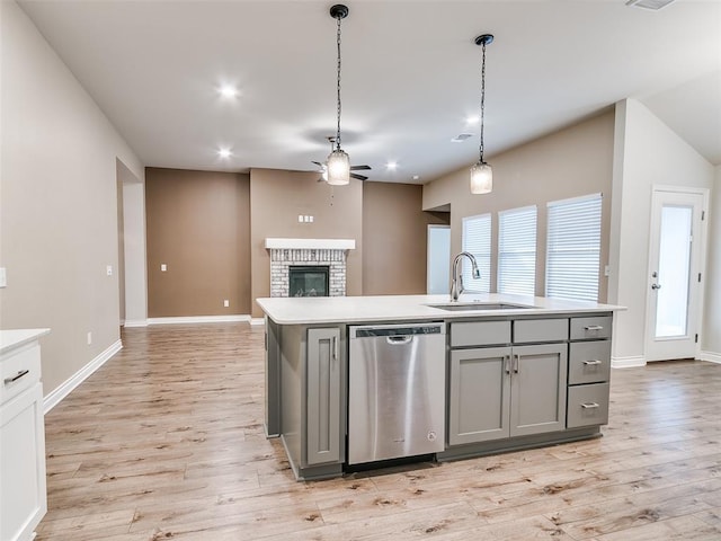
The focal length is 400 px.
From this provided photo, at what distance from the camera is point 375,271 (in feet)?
29.5

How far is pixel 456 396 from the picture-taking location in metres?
2.34

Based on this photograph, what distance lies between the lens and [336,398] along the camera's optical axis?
2111 mm

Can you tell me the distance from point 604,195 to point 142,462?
16.7ft

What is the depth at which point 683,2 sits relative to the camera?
2.70 meters

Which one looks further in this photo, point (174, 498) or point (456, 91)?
point (456, 91)

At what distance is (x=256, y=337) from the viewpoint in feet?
20.1

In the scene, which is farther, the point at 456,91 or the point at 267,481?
the point at 456,91

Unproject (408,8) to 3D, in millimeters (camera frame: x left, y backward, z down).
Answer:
(-328, -2740, -1794)

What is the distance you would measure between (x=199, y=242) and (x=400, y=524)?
6.87m

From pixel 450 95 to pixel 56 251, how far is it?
12.9 feet

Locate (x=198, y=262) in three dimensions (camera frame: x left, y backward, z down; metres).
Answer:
(3.08, -7.63, -0.16)

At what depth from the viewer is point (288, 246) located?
7238 millimetres

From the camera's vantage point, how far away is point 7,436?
142 cm

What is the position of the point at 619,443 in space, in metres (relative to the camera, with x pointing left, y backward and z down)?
(-1.70, -2.63, 1.14)

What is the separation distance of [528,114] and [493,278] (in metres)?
2.88

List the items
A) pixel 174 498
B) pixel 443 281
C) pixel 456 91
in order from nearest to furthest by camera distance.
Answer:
pixel 174 498 → pixel 456 91 → pixel 443 281

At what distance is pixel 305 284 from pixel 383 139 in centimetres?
314

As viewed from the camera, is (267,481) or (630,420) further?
(630,420)

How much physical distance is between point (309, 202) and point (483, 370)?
19.0ft

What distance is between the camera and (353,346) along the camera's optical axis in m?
2.13

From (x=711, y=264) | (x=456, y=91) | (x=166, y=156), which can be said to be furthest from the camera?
(x=166, y=156)

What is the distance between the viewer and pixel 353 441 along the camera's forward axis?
216cm
